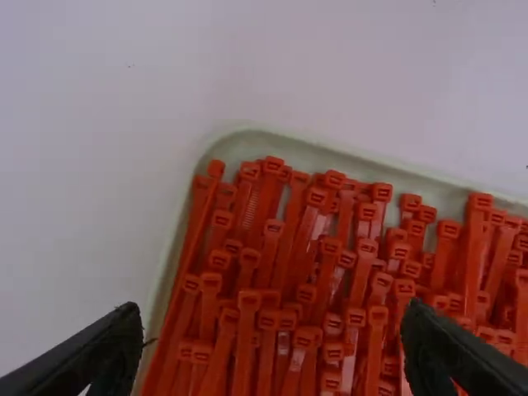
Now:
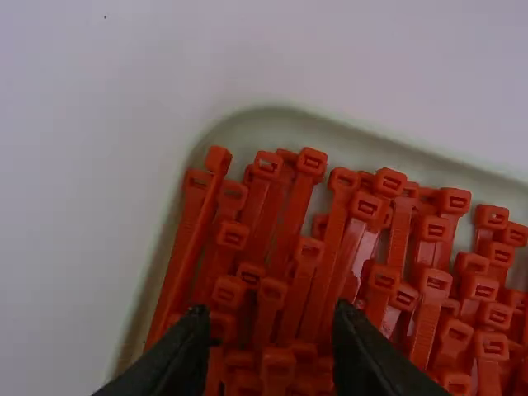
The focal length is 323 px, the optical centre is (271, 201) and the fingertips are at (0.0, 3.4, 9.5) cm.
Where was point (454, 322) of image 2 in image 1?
[381, 274]
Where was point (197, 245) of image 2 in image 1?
[201, 227]
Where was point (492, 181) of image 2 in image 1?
[411, 177]
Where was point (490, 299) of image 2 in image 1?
[405, 257]
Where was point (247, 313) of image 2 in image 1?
[234, 272]
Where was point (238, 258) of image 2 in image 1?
[227, 235]
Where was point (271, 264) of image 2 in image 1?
[250, 238]
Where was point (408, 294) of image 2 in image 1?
[349, 256]
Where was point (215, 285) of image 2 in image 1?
[211, 255]
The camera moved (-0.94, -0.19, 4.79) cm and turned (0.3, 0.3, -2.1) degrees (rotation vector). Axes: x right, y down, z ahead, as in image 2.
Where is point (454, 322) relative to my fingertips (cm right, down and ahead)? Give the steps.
In image 1: (381, 274)
Lens distortion: small
Without the rotation = (381, 274) rotated by (-0.3, -0.3, 2.1) degrees = (376, 280)
Parallax in x = 376 − 454 = -78 px
Pixels from centre = 376 − 271 = 105 px
Depth = (focal length × move right − pixels from centre × move ahead) ÷ parallax = (323 × (-0.94) − 105 × 4.79) ÷ (-78) = (-303.62 − 502.95) ÷ (-78) = -806.57 ÷ (-78) = 10.3 cm
Right of the camera = (x − centre x) × depth ÷ focal length = (454 − 271) × 10.3 ÷ 323 = 5.8 cm
Down from the camera = (y − centre y) × depth ÷ focal length = (322 − 201) × 10.3 ÷ 323 = 3.9 cm
Offset = (right, down, depth) − fingertips = (5.8, 3.9, 10.3) − (0.0, 3.4, 9.5) = (5.8, 0.5, 0.8) cm
Between the fingers? no
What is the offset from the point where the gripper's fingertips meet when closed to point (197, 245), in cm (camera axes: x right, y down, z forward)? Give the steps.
In image 1: (201, 227)
Lens distortion: small
Without the rotation = (201, 227) rotated by (-0.3, -0.3, 2.1) degrees = (198, 226)
Parallax in y = 226 − 245 = -19 px
Pixels from centre = 226 − 201 = 25 px
Depth = (focal length × move down − pixels from centre × move ahead) ÷ parallax = (323 × (-0.19) − 25 × 4.79) ÷ (-19) = (-61.37 − 119.75) ÷ (-19) = -181.12 ÷ (-19) = 9.5 cm
Right of the camera = (x − centre x) × depth ÷ focal length = (197 − 271) × 9.5 ÷ 323 = -2.2 cm
Down from the camera = (y − centre y) × depth ÷ focal length = (245 − 201) × 9.5 ÷ 323 = 1.3 cm
Offset = (right, down, depth) − fingertips = (-2.2, 1.3, 9.5) − (0.0, 3.4, 9.5) = (-2.2, -2.1, 0.0) cm
Between the fingers? no
